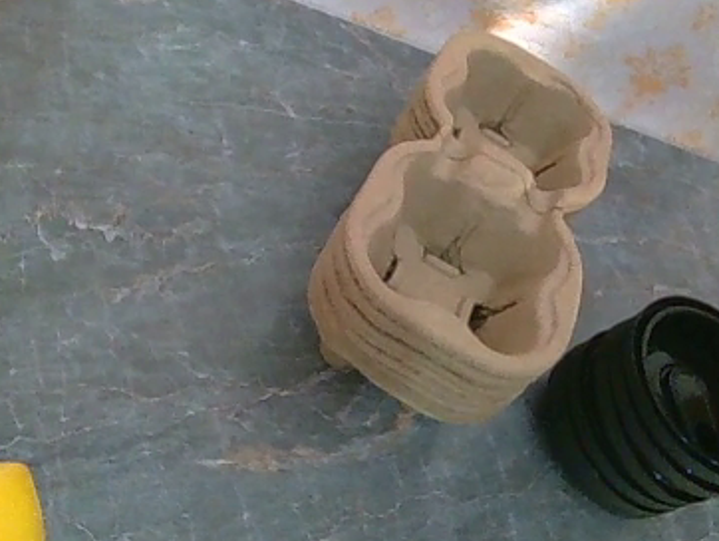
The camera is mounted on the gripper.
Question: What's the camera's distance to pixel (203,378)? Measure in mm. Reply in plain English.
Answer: Pixel (203,378) sits 349 millimetres from the camera.

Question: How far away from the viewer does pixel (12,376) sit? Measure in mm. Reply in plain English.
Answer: The camera is separated from pixel (12,376) by 318 millimetres.

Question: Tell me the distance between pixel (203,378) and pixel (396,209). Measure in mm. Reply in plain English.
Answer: Pixel (396,209) lies at a distance from pixel (203,378) of about 112 millimetres.

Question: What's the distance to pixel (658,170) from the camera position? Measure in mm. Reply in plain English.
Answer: The distance between the lens and pixel (658,170) is 577 millimetres.

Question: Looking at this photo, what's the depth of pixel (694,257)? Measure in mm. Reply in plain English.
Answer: The photo places pixel (694,257) at a depth of 536 millimetres.

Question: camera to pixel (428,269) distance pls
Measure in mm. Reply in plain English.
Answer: The depth of pixel (428,269) is 374 millimetres.

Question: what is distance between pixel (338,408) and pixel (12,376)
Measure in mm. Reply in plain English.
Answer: Going straight from pixel (338,408) to pixel (12,376) covers 137 millimetres.

